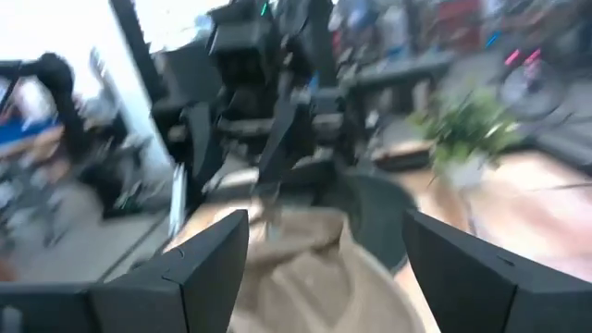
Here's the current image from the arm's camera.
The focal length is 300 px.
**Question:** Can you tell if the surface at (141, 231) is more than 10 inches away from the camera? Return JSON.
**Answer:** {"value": true}

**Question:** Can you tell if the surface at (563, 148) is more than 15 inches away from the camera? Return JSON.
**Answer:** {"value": true}

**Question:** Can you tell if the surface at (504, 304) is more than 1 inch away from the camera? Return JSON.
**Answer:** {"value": true}

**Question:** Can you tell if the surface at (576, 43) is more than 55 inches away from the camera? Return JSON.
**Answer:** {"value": true}

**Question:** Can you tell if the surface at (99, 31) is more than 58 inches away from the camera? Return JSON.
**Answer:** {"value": true}

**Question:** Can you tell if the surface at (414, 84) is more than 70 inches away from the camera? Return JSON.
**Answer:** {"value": false}

